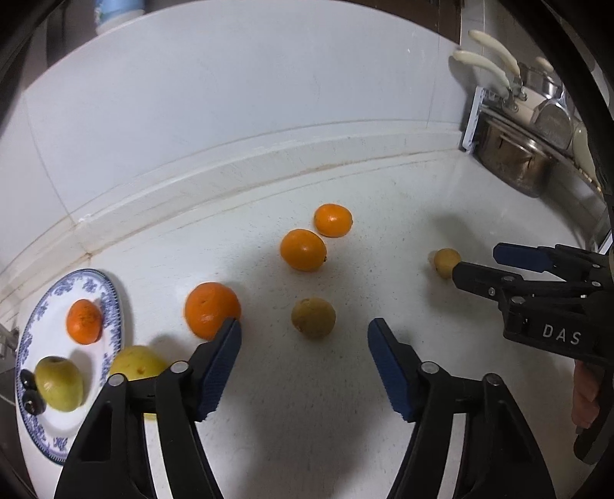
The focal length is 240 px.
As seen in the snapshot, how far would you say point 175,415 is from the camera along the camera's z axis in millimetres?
50

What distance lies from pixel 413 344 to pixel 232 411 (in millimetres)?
131

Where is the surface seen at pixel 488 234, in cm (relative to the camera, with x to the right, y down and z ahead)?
(22.8, -3.2, 22.6)

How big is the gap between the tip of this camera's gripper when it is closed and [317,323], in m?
0.015

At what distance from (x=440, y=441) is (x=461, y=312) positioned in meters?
0.155

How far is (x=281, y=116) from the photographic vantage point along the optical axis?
242mm

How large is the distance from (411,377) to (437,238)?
19.2cm

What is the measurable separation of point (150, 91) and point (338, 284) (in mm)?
262

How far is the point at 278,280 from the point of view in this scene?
18.9 centimetres

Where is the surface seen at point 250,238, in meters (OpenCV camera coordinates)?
(-0.052, -0.021, 0.221)

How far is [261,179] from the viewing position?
27.6 cm

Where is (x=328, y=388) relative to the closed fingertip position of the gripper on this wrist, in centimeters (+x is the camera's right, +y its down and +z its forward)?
(1.5, 4.5, 0.2)

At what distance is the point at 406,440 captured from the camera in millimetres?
104

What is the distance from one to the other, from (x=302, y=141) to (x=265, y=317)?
0.724 feet

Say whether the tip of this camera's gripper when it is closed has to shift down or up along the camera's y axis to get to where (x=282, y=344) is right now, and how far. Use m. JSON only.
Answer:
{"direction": "down", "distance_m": 0.022}

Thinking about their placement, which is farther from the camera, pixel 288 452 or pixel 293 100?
pixel 293 100

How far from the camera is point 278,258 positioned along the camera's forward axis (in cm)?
20.4

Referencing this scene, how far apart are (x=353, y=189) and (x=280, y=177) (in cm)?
9.3

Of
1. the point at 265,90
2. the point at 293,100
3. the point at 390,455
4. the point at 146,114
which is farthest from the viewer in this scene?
the point at 293,100

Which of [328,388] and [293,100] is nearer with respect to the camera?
[328,388]

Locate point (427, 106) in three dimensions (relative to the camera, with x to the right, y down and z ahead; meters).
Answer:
(0.219, -0.274, 0.314)

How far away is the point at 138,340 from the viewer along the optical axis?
0.149 meters

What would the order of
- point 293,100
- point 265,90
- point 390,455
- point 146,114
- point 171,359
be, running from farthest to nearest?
point 293,100 → point 265,90 → point 146,114 → point 171,359 → point 390,455

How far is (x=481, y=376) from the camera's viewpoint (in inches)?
4.90

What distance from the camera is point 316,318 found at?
0.466 ft

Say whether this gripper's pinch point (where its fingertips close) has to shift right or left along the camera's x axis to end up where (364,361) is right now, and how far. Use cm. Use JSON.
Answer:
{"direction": "right", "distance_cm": 4.0}

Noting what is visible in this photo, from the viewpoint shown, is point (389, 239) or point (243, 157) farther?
point (243, 157)
